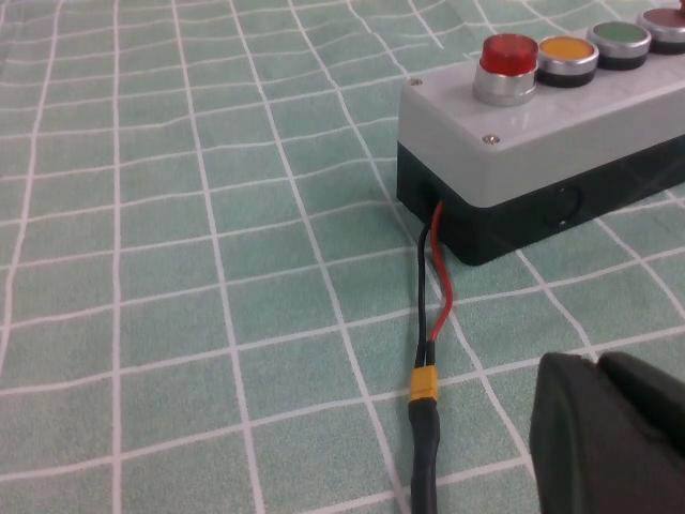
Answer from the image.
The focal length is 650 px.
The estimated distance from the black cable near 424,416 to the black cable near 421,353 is 3.2 centimeters.
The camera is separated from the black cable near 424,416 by 24.2 centimeters.
